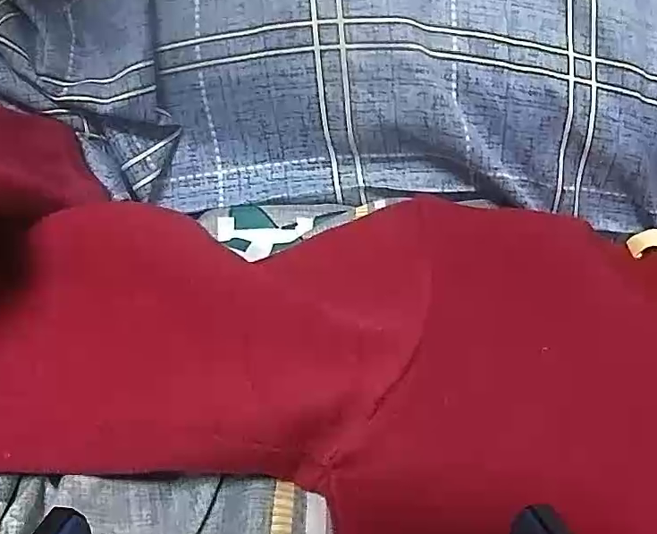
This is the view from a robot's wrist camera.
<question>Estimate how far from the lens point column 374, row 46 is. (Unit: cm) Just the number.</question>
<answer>30.2</answer>
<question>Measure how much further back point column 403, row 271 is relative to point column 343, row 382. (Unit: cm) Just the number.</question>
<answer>7.0</answer>
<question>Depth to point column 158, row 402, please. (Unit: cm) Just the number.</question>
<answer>17.3</answer>
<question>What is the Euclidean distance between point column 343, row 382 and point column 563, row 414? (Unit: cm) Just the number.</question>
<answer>8.0</answer>
